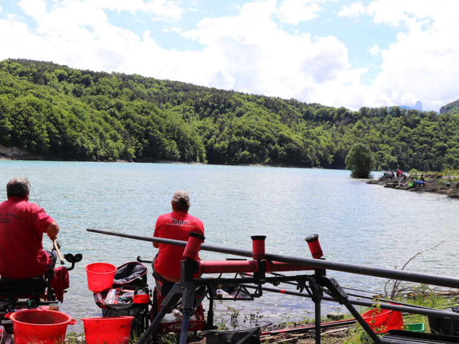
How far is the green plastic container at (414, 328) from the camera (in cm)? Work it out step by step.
Endpoints: (404, 328), (424, 327)
True size ≈ 25.9 cm
Size in pixels = √((424 - 404)² + (328 - 327)²) = 20 px
Focal length ≈ 470 px
Depth = focal length × true size / size in pixels = 470 × 25.9 / 20 = 608.6 cm
